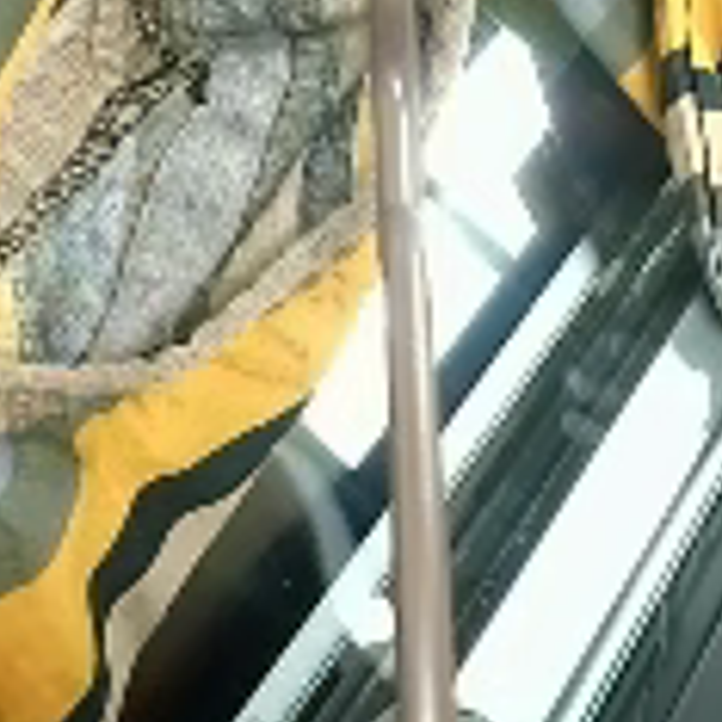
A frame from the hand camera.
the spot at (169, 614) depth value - 35.5 cm.
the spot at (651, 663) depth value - 40.2 cm.
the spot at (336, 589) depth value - 37.9 cm.
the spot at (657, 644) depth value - 40.6 cm.
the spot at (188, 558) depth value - 36.1 cm.
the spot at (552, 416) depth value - 43.3 cm.
